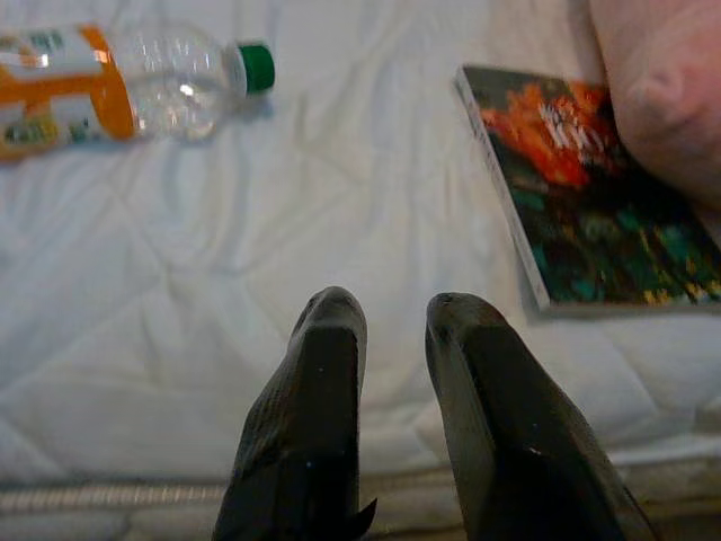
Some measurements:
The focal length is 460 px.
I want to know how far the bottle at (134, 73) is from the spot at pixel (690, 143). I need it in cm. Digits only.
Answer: 33.9
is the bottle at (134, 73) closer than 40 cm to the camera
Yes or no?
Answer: yes
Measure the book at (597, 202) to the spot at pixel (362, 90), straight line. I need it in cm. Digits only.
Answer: 17.4
